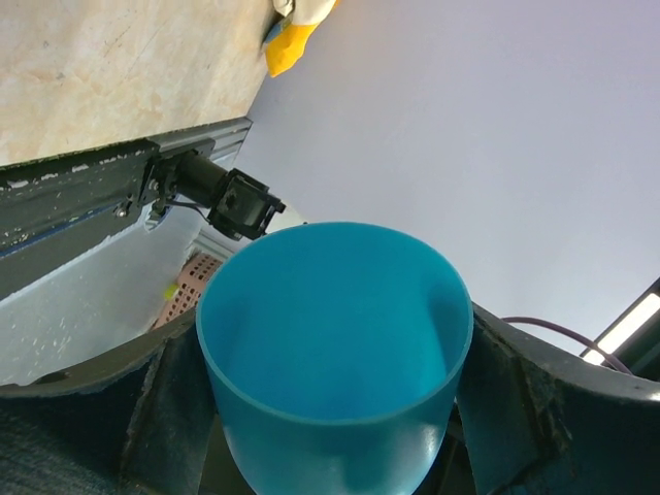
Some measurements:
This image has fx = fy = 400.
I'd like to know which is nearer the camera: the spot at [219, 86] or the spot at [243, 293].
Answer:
The spot at [243, 293].
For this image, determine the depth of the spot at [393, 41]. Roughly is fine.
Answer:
76 cm.
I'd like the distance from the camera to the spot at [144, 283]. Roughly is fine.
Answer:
72 cm.
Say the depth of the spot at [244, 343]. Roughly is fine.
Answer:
15 cm.
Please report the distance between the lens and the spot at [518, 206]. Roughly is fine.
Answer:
84 cm.
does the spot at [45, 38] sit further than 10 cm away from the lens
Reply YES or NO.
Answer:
YES.
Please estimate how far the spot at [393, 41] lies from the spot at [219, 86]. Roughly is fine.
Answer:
38 cm.
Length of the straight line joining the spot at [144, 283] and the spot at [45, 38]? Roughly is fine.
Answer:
54 cm.
